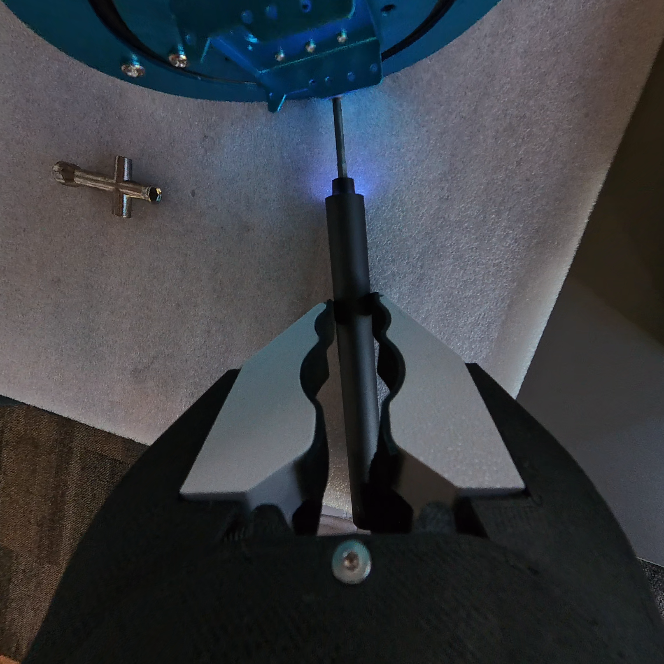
<question>Could you estimate how far the surface at (x=551, y=638) is from the camera? Answer in a sentence.</question>
<answer>The distance from the camera to the surface at (x=551, y=638) is 41mm.</answer>
<question>How far is the surface at (x=443, y=245) from me, looking through this camera? Tell me briefly.</question>
<answer>The depth at the surface at (x=443, y=245) is 144mm.</answer>
<question>Is the surface at (x=46, y=292) less than 260mm from the camera?</question>
<answer>Yes</answer>
